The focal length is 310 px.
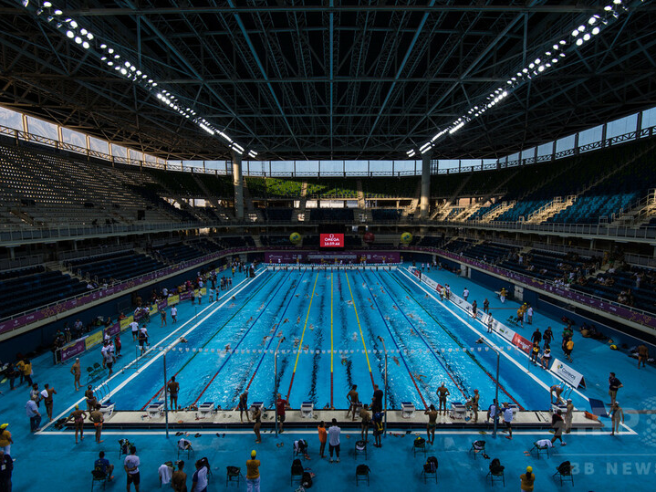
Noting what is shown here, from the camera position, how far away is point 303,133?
4115cm

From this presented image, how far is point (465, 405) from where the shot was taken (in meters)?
10.9

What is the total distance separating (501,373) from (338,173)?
4919cm

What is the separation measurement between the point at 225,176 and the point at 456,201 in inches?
1620

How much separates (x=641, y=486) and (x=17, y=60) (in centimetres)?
3654

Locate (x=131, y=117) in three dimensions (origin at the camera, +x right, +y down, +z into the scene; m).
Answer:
(-20.44, -13.41, 32.69)

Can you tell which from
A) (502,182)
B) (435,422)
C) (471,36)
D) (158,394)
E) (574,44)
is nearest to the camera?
(435,422)

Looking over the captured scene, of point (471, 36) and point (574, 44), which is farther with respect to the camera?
point (471, 36)

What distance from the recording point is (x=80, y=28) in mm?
14529

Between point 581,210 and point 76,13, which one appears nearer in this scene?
point 76,13

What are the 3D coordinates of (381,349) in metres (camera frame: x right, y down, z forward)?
(2.91, 5.57, 16.82)

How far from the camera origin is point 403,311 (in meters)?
23.0

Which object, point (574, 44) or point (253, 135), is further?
point (253, 135)

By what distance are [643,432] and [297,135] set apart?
35783 mm

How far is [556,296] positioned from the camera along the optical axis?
2006 cm

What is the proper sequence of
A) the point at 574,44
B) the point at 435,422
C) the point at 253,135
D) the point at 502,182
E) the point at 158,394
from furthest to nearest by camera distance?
the point at 502,182 → the point at 253,135 → the point at 574,44 → the point at 158,394 → the point at 435,422

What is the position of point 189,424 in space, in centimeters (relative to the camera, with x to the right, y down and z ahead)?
(-456, 589, 1031)

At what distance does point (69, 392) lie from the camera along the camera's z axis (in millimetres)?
12461

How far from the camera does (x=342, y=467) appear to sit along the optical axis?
8.69 metres

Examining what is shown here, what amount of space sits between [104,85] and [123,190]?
16327 millimetres

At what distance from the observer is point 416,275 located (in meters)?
35.2

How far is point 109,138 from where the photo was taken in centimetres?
3937

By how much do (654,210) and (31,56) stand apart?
39.7 meters
